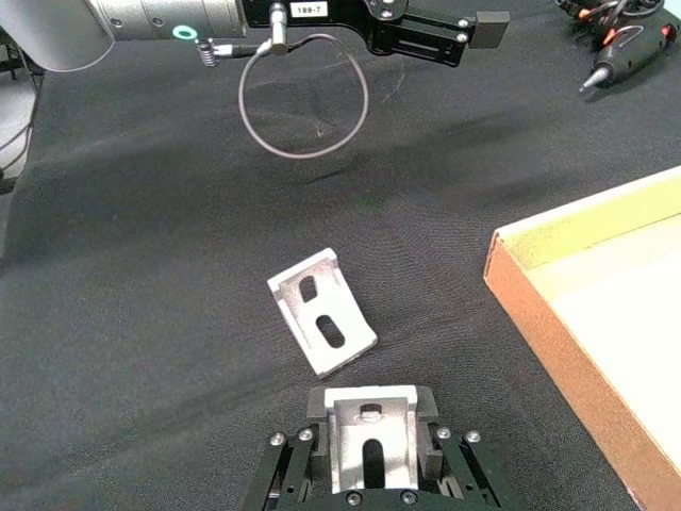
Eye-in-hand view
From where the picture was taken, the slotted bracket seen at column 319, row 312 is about 23 cm away.
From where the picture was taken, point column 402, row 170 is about 30 cm away.
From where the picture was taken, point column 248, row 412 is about 20 cm away.
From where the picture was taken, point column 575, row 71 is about 35 cm away.
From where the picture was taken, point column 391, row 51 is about 24 cm away.
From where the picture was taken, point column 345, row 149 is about 32 cm away.
